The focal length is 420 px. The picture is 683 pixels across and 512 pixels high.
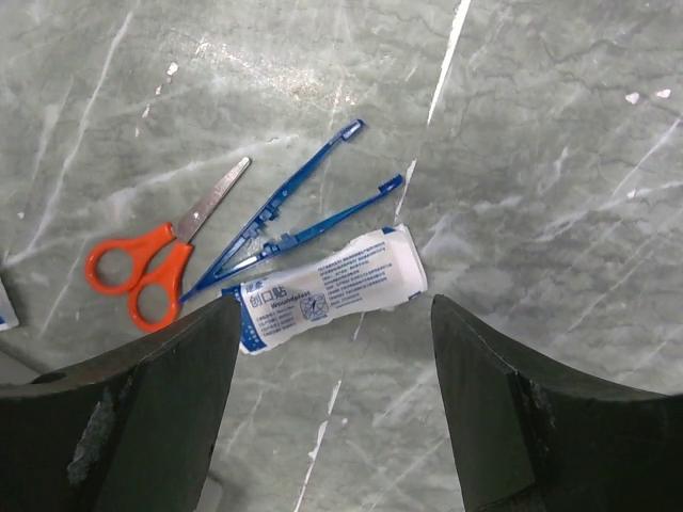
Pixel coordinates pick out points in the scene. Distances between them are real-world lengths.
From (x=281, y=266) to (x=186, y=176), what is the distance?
0.176ft

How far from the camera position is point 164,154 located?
0.17 m

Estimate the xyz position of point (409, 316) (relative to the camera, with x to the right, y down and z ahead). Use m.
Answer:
(0.026, 0.027, 0.180)

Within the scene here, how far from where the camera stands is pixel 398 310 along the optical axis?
7.09 inches

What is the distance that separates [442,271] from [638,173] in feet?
0.27

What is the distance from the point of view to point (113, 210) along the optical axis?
0.585ft

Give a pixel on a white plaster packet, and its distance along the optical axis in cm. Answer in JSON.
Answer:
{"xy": [331, 286], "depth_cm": 17.6}

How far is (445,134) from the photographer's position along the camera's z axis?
0.16 m

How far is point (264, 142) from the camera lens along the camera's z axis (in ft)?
0.55

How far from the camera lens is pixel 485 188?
0.540 ft

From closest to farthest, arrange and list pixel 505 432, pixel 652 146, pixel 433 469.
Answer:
1. pixel 505 432
2. pixel 652 146
3. pixel 433 469

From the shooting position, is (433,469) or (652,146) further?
(433,469)

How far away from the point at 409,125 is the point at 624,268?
0.10 meters

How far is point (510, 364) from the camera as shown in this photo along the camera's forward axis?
3.35 inches

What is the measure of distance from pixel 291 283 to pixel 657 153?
5.91 inches

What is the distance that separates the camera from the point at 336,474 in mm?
203

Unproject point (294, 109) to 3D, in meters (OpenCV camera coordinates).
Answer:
(-0.022, -0.056, 0.163)

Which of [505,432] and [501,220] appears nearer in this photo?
[505,432]
